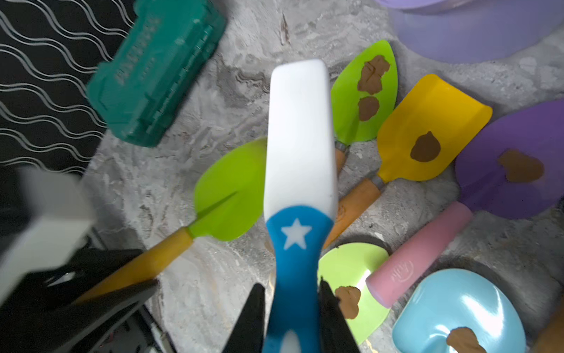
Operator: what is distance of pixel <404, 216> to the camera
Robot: About 22.2 cm
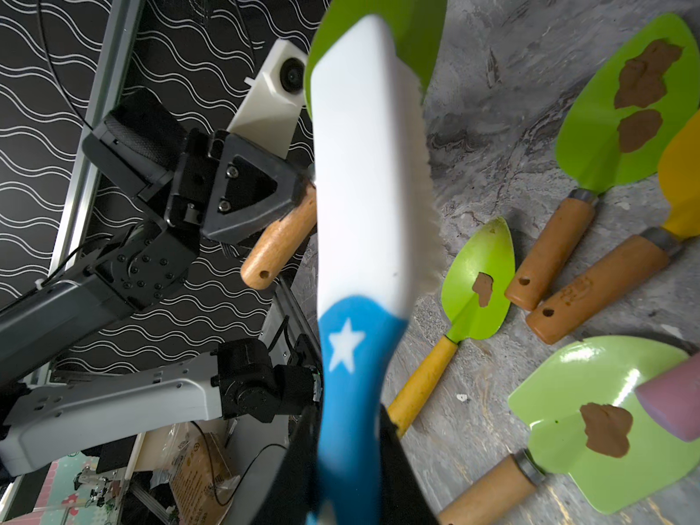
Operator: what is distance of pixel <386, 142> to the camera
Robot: About 7.2 cm
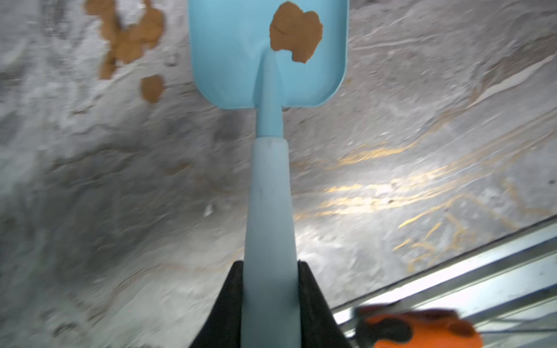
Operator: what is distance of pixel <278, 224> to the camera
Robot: About 8.2 cm
